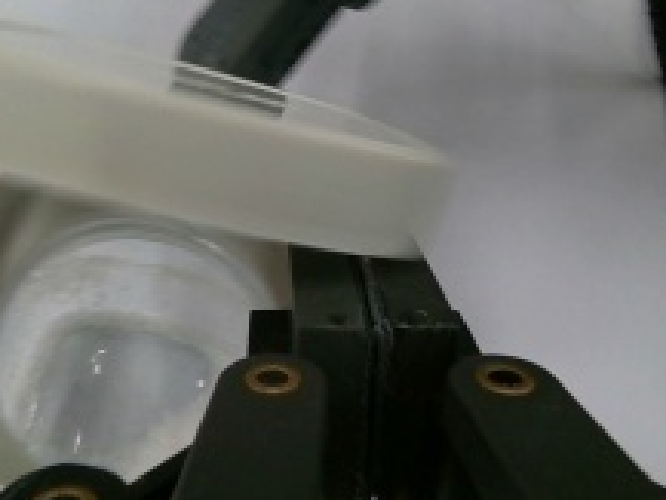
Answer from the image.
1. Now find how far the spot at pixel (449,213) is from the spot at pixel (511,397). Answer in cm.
Roughly 21.1 cm.
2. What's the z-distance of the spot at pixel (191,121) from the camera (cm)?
It's roughly 8.1 cm from the lens.
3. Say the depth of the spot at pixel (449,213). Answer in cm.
That's 28.0 cm.
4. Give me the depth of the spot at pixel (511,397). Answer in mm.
Maybe 73 mm.
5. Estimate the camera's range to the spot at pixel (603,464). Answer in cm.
It's 6.3 cm away.
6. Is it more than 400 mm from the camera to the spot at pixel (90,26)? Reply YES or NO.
NO
